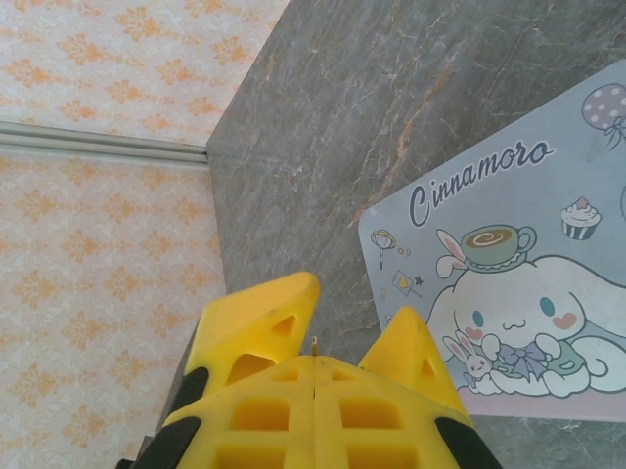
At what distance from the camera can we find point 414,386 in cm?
10.3

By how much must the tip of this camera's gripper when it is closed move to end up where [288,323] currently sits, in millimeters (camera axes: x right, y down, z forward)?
(-8, -11, 5)

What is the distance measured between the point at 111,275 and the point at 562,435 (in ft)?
2.181

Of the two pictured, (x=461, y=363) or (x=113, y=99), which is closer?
(x=461, y=363)

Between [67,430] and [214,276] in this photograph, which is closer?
[67,430]

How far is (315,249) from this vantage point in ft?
1.453

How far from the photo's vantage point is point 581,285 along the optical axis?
0.153 m

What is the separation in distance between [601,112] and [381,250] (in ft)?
0.439

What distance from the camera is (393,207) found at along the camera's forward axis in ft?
0.775

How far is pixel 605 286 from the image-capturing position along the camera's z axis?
0.146 m

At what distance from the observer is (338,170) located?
1.328 ft

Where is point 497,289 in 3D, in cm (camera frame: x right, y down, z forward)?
(8.6, 2.8, 18.2)

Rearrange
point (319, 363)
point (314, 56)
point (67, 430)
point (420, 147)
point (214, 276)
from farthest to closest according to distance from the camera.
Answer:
point (214, 276) > point (67, 430) > point (314, 56) > point (420, 147) > point (319, 363)

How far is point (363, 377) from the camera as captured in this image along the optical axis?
3.10 inches

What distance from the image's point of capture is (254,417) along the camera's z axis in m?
0.073

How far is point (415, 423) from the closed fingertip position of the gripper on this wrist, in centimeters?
3.5

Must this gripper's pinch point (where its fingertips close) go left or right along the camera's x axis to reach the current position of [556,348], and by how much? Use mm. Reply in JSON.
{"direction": "right", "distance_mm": 101}

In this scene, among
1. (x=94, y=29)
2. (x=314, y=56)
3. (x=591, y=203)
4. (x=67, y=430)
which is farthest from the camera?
(x=67, y=430)

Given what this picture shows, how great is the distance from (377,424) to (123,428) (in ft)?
2.180

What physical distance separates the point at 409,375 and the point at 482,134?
0.217 meters

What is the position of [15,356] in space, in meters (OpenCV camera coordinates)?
(-0.441, 0.183, 0.554)

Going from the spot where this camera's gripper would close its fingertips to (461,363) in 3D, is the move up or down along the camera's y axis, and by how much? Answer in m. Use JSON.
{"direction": "down", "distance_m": 0.034}

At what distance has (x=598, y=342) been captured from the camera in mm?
148

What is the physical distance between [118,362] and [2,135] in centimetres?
41.9

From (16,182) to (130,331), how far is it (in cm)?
31.2

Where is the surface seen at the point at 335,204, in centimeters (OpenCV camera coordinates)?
(1.9, -2.9, 41.2)

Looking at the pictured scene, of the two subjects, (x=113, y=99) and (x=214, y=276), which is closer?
(x=113, y=99)
